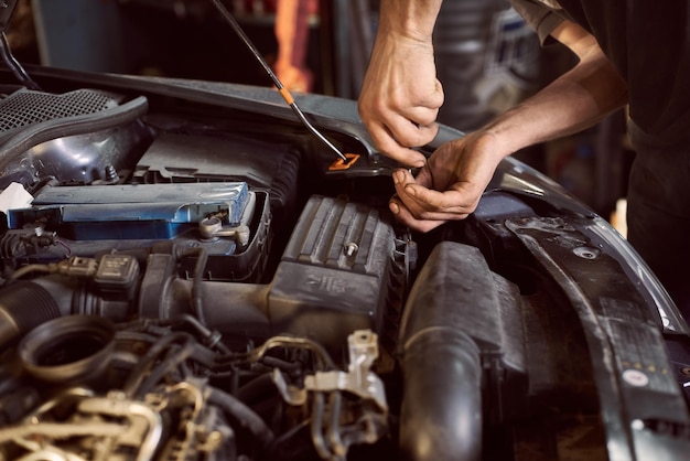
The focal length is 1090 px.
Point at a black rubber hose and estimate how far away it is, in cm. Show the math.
Position in the image: (241, 415)
Edge pixels: (211, 389), (272, 440)
Size in pixels = √((272 − 211)² + (440 − 389)²) = 80 px
Actual size ≈ 10.0 cm
Distance = focal length × actual size ÷ size in pixels = 1090 × 10.0 ÷ 80 = 136.2 cm
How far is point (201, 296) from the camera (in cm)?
150.3
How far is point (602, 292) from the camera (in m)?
1.54
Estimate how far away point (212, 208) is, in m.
1.62
